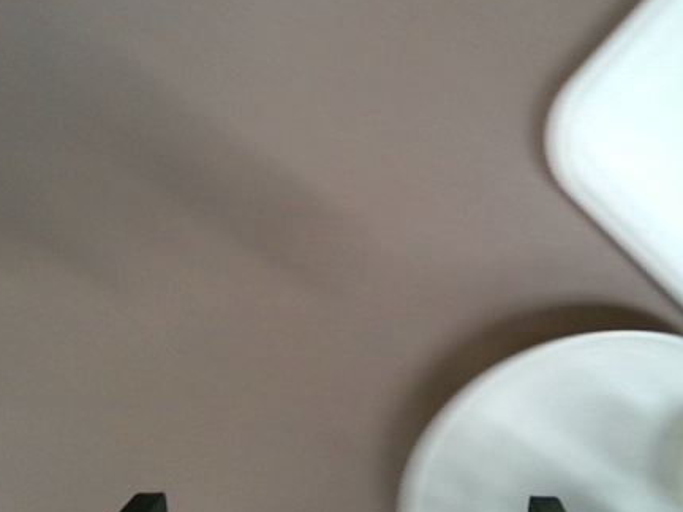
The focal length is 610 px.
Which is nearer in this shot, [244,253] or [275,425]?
[244,253]

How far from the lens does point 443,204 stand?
0.28 metres

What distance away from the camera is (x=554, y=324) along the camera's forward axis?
29.2cm

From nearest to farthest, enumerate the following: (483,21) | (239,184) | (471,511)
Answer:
(483,21)
(239,184)
(471,511)

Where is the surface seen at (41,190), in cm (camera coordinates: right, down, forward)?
(-13.6, -2.9, 29.1)

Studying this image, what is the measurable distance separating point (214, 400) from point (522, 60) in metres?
0.22

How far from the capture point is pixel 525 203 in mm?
278

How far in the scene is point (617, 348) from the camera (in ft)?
0.94

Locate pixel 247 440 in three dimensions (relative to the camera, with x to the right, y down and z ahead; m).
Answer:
(-0.049, 0.096, 0.317)

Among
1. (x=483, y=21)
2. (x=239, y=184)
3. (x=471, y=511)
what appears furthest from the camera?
(x=471, y=511)

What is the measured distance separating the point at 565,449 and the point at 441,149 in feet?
0.55

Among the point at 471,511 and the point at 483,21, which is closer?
the point at 483,21

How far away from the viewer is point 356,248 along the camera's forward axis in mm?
289

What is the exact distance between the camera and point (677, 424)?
29.5 centimetres

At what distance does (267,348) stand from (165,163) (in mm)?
99

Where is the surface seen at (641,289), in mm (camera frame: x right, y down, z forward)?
(145, 16, 285)

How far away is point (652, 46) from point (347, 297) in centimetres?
17.3

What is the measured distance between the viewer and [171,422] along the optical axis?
317mm

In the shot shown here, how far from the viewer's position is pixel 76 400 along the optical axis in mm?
317

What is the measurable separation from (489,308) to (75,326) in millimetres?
202

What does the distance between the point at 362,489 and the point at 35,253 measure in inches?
7.91

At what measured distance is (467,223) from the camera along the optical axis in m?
0.28

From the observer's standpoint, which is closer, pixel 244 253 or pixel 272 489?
pixel 244 253
